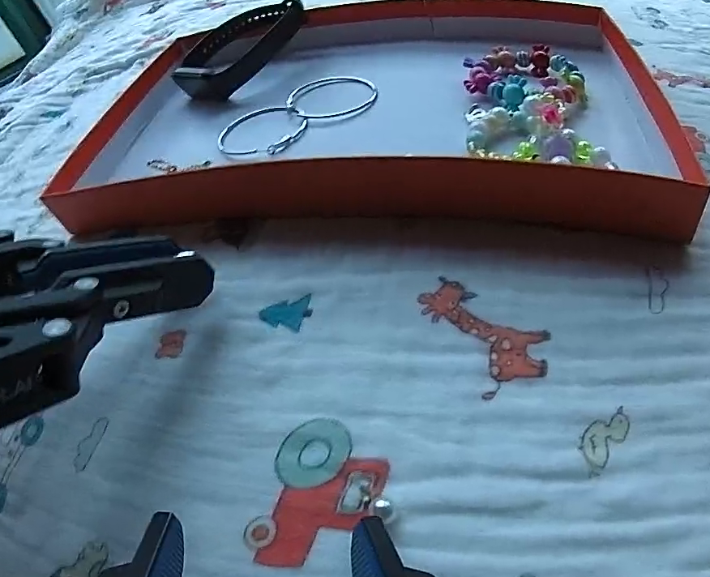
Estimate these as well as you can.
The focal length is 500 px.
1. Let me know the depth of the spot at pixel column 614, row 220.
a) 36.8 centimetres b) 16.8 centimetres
b)
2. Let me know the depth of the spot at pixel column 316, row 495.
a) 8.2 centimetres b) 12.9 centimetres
b)
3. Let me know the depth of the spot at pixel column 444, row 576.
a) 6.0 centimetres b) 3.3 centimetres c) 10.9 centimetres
c)
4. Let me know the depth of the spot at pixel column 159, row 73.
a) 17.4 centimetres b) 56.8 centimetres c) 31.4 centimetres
c)
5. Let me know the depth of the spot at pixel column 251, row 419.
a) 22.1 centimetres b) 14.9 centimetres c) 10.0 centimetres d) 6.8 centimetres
b)
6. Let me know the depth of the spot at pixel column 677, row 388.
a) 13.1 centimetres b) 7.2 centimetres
a)
